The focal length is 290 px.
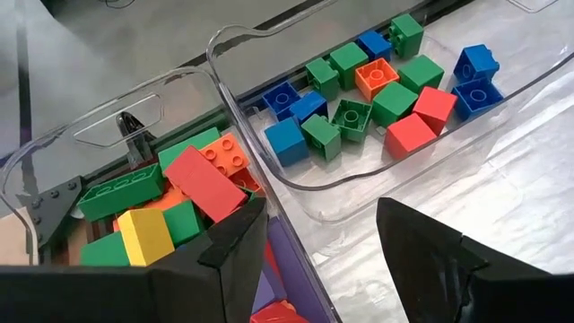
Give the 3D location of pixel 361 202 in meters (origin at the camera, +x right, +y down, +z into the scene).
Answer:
(0.065, 0.034, 0.263)

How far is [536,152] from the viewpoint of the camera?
256 millimetres

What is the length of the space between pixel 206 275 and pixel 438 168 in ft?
0.846

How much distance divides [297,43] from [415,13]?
14.4 cm

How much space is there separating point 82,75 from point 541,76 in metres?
2.338

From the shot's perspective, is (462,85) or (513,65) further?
(513,65)

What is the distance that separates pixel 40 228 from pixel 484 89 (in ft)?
1.486

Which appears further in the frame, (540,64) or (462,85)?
(540,64)

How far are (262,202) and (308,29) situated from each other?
1.051ft

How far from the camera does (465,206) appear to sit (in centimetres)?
24.5

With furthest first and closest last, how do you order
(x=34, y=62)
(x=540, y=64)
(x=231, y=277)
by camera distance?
1. (x=34, y=62)
2. (x=540, y=64)
3. (x=231, y=277)

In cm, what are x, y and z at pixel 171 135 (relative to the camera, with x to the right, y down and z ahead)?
(-12.8, -3.2, 31.5)

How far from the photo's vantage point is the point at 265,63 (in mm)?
346

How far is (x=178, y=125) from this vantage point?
0.320 metres

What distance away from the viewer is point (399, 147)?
9.94 inches

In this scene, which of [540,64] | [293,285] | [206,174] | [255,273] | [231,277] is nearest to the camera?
[231,277]

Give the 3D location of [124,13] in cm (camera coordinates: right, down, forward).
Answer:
(-124.6, -113.3, 216.4)

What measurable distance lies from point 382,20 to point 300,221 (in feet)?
0.850

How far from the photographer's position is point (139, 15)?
6.950 ft

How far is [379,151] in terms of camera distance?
11.10 inches

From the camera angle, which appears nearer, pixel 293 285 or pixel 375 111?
pixel 293 285

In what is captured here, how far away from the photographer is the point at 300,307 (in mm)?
184

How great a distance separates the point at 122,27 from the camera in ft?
6.843
